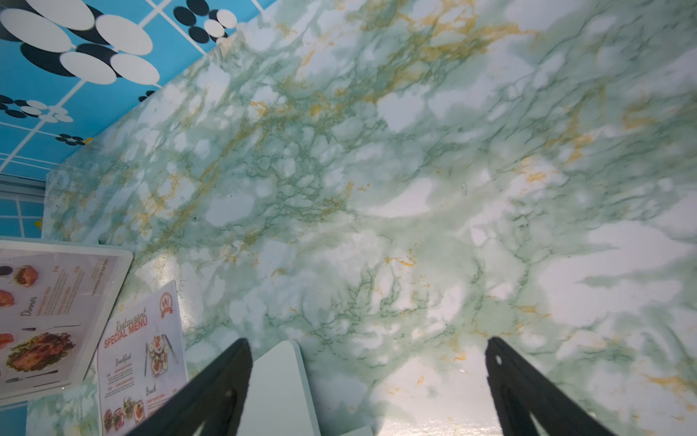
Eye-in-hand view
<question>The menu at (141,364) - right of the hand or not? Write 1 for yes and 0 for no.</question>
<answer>0</answer>
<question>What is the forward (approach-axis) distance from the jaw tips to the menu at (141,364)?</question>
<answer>Approximately 14.5 cm.</answer>
